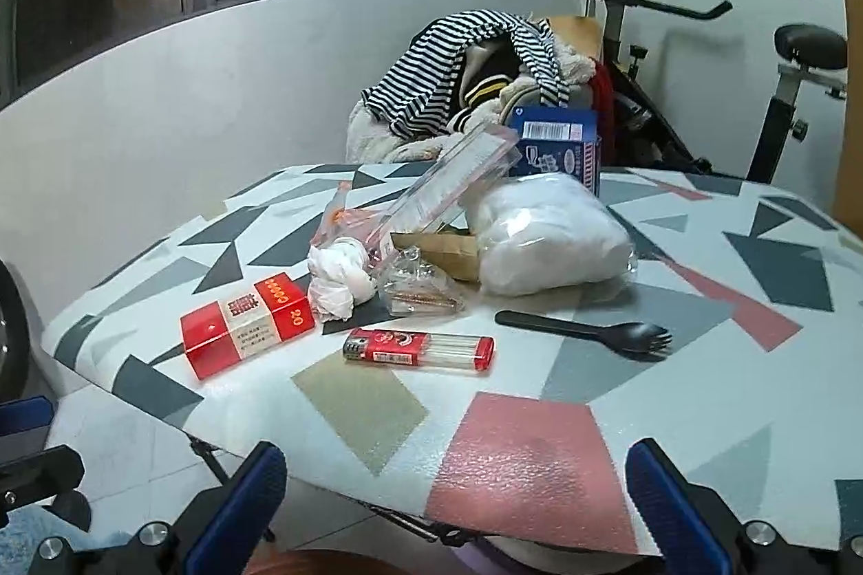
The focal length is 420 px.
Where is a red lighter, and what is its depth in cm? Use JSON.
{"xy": [419, 349], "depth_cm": 22.4}
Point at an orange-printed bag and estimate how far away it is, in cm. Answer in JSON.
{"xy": [340, 210], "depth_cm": 33.8}
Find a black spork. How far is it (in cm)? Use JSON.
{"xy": [584, 330], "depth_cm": 23.4}
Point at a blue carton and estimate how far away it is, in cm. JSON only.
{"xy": [556, 142], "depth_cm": 33.0}
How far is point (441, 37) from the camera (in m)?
0.874
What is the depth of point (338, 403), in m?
0.208
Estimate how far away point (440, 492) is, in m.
0.165
